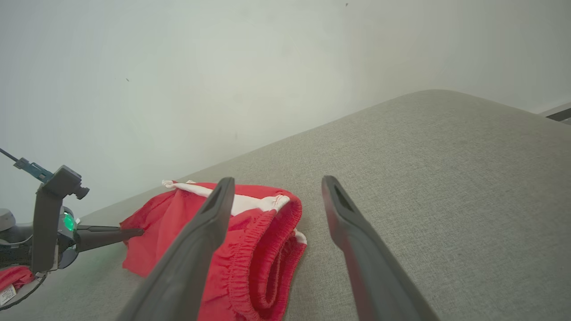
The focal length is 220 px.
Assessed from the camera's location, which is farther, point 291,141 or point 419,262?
point 291,141

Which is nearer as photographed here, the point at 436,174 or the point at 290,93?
the point at 436,174

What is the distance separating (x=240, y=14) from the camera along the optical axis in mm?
495

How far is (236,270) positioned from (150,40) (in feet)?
1.978

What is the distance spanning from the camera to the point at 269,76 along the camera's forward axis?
22.14 inches

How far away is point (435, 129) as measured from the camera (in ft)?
1.001

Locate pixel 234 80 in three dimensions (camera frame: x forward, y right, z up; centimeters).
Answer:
(56.4, -13.2, 25.4)

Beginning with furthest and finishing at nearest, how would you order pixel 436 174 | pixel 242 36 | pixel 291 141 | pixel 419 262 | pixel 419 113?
1. pixel 242 36
2. pixel 291 141
3. pixel 419 113
4. pixel 436 174
5. pixel 419 262

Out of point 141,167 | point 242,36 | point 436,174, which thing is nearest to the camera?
point 436,174

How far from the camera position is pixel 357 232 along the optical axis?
78 millimetres

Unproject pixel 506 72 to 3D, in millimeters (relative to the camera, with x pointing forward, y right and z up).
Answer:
(565, 606, 287)

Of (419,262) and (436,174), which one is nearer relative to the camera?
(419,262)

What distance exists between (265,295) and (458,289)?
142 mm

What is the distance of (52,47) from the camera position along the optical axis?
19.89 inches

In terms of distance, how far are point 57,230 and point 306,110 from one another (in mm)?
552

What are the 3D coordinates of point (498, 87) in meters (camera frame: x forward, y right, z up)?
(0.584, 0.600, 0.253)

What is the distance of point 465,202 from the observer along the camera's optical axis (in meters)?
0.199

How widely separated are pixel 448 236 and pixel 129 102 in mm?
735

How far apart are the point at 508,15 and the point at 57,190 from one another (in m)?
0.962

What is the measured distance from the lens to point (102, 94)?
1.859 ft

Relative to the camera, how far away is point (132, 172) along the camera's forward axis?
684 mm

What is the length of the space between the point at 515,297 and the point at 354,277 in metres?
0.150

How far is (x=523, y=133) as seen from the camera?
24.1 cm
